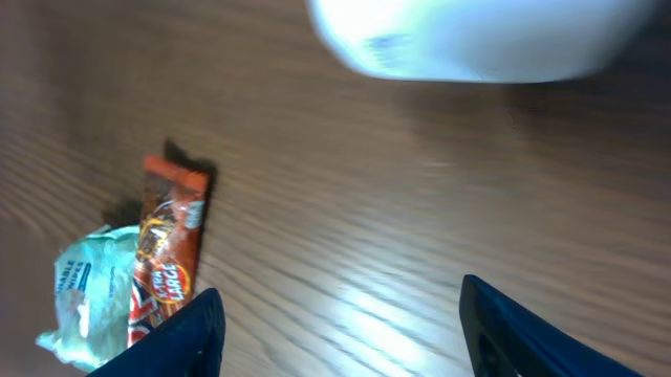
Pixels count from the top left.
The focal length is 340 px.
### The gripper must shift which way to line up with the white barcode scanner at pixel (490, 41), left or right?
right

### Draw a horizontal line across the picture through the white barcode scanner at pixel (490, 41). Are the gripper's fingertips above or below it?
below

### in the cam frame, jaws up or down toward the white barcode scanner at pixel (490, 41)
up

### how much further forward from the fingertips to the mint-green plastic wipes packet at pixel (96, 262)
roughly 4.4 in

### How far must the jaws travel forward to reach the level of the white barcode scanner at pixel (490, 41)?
roughly 1.8 in

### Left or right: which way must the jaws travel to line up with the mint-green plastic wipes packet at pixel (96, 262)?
left

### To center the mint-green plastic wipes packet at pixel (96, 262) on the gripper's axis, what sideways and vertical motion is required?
left: 6.3 in; down: 2.7 in

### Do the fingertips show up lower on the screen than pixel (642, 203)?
yes

